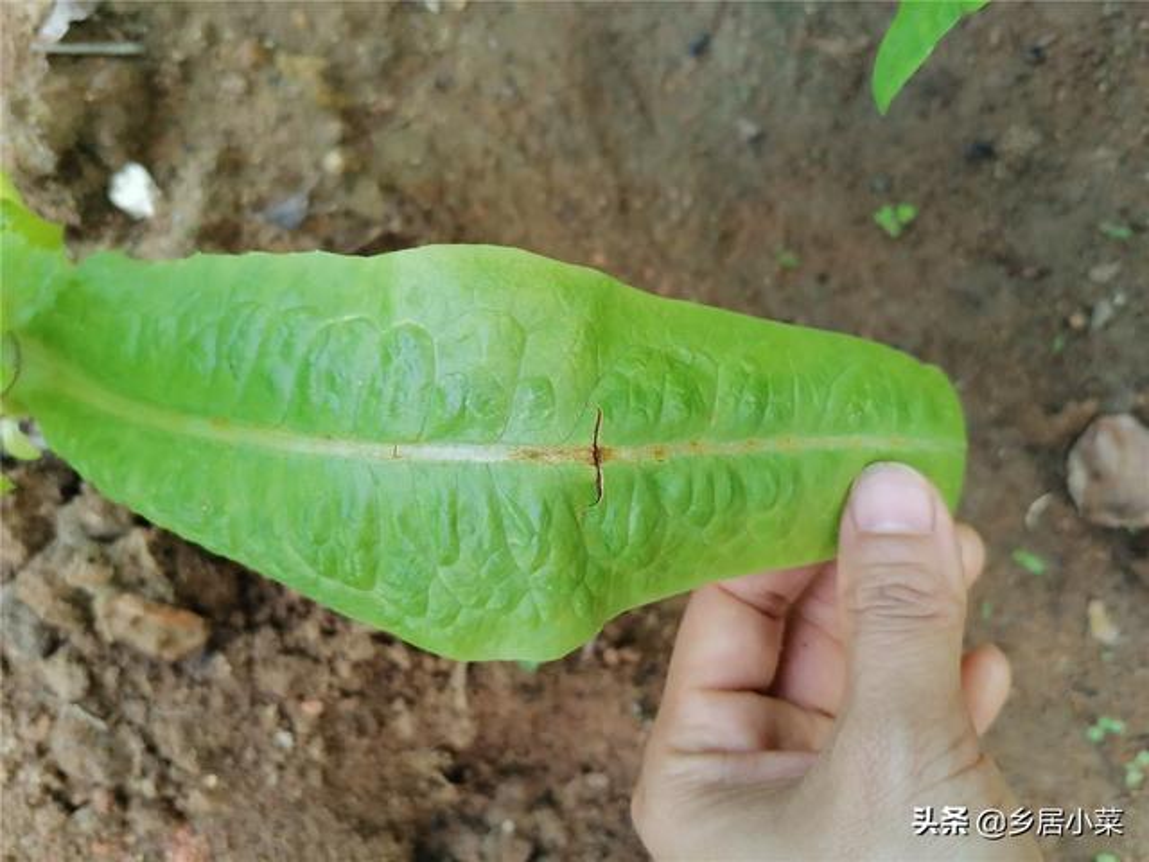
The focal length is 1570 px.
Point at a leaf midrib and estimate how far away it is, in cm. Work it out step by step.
Position in the image: (447, 455)
Endpoints: (24, 354), (957, 448)
Apparent span = √((957 - 24)² + (448 - 354)²) = 938 px
Actual span ≈ 16.8 cm
Distance = focal length × actual span / apparent span = 1570 × 16.8 / 938 = 28.1 cm
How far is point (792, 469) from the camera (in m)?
0.30
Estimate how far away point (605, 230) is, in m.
0.40
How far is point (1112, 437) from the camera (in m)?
0.40
